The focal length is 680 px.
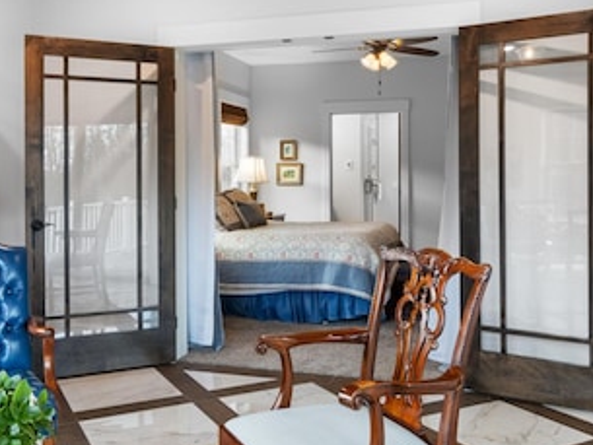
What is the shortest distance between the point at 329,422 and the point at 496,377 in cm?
214

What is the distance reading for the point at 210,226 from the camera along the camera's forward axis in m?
5.03

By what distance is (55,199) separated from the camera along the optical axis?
4.30 meters

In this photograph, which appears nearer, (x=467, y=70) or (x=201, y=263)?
(x=467, y=70)

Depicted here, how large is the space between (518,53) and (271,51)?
5046 millimetres

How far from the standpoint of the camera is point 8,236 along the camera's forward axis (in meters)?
4.62

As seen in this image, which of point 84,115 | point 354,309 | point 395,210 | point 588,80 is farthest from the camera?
point 395,210

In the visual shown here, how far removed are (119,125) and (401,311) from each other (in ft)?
9.09

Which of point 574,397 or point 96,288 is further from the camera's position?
point 96,288

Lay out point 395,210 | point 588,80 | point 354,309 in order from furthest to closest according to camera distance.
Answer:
point 395,210 → point 354,309 → point 588,80

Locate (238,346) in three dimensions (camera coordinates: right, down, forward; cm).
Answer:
(-43, 90, 504)

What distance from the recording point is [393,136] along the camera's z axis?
8719 mm

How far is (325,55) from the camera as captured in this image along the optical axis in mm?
8495

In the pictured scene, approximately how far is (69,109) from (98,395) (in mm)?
1767

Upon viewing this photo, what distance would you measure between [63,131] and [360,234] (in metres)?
2.74

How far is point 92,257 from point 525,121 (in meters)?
2.79

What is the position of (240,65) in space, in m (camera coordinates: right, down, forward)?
(-0.74, -2.07, 8.80)

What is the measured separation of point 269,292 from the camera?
5875 millimetres

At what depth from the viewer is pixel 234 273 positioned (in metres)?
5.91

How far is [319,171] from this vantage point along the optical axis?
355 inches

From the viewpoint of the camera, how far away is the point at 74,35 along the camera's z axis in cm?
469

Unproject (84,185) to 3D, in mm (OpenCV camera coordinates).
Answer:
(-1368, -243, 4370)

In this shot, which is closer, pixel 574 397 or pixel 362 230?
pixel 574 397
